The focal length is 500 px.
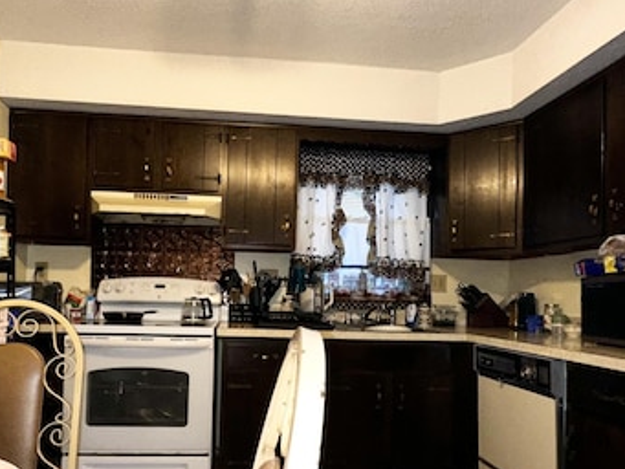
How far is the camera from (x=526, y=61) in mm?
2762

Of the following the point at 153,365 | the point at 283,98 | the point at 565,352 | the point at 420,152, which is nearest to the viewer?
the point at 565,352

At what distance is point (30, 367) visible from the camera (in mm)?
1239

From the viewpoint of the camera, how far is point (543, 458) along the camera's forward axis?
2.11 metres

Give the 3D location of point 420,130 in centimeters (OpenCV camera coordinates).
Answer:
(65, -62, 325)

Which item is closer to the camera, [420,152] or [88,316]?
[88,316]

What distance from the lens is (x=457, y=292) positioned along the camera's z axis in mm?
3436

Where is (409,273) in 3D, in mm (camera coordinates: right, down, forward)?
(635, 282, 3394)

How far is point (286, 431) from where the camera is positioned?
0.43 meters

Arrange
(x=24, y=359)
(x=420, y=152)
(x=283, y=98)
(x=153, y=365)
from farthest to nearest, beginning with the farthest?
(x=420, y=152), (x=283, y=98), (x=153, y=365), (x=24, y=359)

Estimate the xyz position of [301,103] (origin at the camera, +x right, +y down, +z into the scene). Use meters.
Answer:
(-0.08, -0.73, 2.97)

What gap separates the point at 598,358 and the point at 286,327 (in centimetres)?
153

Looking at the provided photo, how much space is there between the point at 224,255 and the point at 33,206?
115cm

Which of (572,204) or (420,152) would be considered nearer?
(572,204)

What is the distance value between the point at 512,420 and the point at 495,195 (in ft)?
4.40

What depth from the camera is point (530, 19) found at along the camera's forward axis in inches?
101

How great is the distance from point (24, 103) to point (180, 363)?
171 cm

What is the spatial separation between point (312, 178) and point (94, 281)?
154cm

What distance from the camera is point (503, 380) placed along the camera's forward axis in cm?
248

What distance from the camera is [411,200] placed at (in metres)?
3.45

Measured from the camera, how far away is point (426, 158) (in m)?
3.51

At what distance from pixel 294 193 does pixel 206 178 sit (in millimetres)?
538
